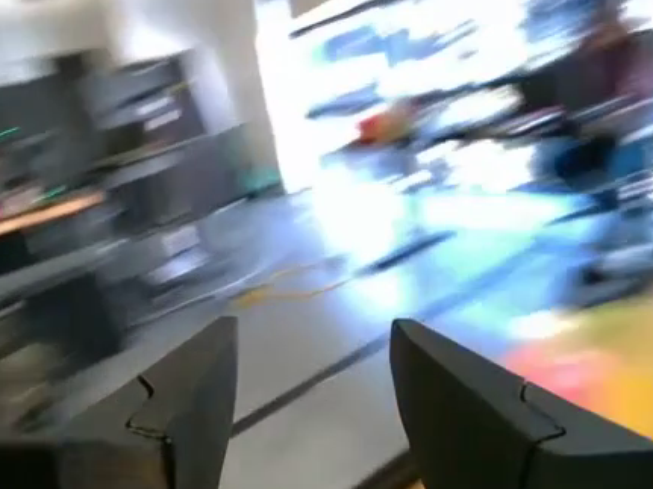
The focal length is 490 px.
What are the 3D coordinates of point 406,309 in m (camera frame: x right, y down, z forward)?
(0.393, 0.328, 2.523)

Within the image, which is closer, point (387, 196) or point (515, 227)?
point (515, 227)

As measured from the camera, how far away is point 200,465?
7.1 cm

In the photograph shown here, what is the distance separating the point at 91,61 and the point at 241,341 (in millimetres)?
2287

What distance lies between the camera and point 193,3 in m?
3.950

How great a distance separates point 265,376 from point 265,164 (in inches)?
112.05

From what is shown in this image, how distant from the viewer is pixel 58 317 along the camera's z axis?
231.5 cm

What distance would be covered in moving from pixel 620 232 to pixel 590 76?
809mm

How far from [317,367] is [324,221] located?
2247 millimetres

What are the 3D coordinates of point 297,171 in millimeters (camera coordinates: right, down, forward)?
(-294, -703, 4770)

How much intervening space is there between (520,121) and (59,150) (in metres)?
2.672

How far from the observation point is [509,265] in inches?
111.45

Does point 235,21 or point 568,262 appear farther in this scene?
point 235,21

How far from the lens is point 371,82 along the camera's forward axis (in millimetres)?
4164

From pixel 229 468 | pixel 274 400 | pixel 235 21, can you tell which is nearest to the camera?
pixel 229 468

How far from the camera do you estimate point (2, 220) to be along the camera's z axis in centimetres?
222.9

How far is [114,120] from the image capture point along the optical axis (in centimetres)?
292.0

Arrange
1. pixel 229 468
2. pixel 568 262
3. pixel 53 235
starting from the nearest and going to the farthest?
pixel 229 468
pixel 53 235
pixel 568 262

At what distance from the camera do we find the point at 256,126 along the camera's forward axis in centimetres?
447.5

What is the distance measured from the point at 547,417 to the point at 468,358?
0.020 meters

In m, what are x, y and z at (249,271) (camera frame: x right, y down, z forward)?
(-0.547, 0.190, 3.387)

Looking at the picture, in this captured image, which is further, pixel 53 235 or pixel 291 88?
pixel 291 88

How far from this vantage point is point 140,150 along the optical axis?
307.6 cm
